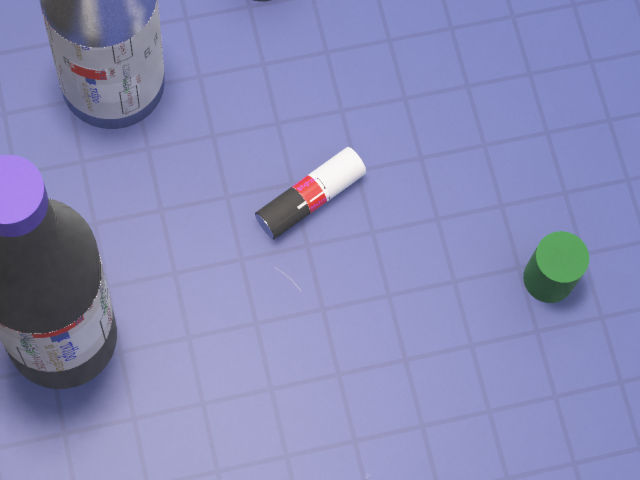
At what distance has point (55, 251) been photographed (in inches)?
28.14

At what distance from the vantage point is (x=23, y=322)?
2.447 ft

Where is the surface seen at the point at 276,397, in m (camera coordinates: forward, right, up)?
(0.878, -0.023, -0.085)

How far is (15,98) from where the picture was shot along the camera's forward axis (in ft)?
3.03

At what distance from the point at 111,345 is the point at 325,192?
0.474 feet

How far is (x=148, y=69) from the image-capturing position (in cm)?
87.2

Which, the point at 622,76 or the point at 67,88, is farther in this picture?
the point at 622,76

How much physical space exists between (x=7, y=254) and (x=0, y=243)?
0.47 inches

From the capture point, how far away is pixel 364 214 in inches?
35.96

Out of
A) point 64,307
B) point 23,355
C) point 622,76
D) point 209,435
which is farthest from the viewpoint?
point 622,76

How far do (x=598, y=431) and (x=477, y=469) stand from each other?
7.0 cm

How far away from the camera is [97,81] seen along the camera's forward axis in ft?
2.82

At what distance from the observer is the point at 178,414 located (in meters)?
0.87

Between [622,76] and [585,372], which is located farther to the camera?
[622,76]

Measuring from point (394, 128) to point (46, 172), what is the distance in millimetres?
198

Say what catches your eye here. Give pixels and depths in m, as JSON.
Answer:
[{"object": "cylinder", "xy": [556, 267], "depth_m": 0.868}, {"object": "battery", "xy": [310, 193], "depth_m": 0.897}]

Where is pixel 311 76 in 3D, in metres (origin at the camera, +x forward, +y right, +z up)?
(0.938, -0.005, 0.094)

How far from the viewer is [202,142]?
92.2cm
